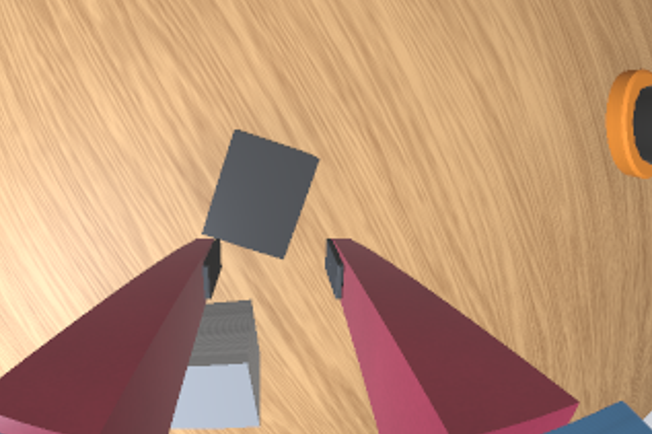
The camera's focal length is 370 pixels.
how much to nudge the hand left or right for the block near column 260, row 194
0.6 cm to the left
In image space from the wrist cam, does the gripper go up or down toward the block near column 260, row 194?
(a) down
(b) up
b
my fingertips and the spot at pixel column 309, row 179, less than 3 cm apart?
(a) Yes
(b) No
b
If the gripper were to line up with the spot at pixel column 38, row 64, would it shift left or right?
(a) right
(b) left
b
